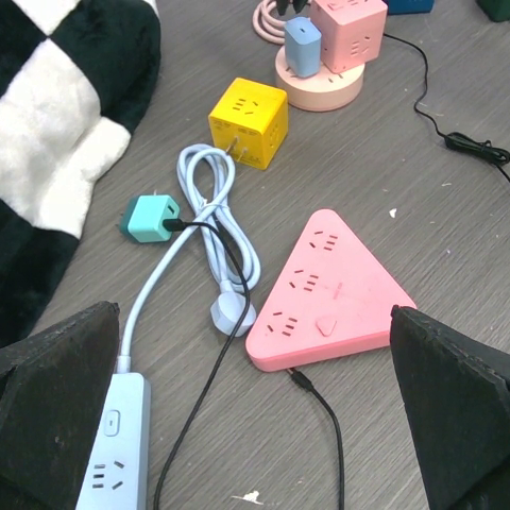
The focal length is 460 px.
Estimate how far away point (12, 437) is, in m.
0.09
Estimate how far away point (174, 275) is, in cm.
42.8
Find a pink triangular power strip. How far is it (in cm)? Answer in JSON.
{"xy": [325, 319], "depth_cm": 35.6}
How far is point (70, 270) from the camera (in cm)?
43.9
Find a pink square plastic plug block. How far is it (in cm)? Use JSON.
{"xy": [346, 20], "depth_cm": 44.9}
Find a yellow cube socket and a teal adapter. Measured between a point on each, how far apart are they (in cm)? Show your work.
Yellow cube socket: pixel (247, 119), depth ~ 43.5 cm
Teal adapter: pixel (150, 207), depth ~ 42.7 cm
Gap in the image plane ~ 12.3 cm
Depth gap = 43.5 - 42.7 = 0.8 cm
Straight-line distance = sqrt(gap in the image plane**2 + depth gap**2) = sqrt(12.3**2 + 0.8**2) = 12.3 cm
